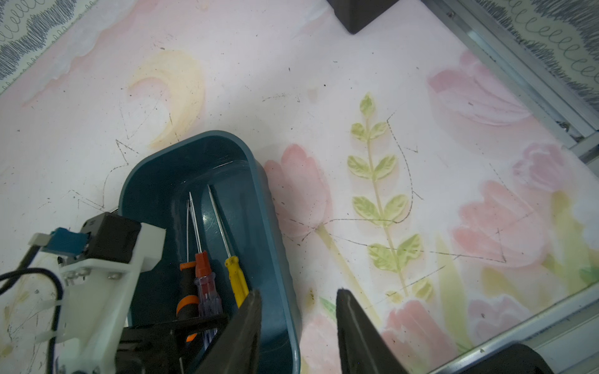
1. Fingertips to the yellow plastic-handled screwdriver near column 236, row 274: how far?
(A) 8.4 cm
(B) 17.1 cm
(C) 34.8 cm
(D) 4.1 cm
(B) 17.1 cm
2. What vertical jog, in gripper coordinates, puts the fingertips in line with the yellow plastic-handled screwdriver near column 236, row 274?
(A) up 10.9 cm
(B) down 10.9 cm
(B) down 10.9 cm
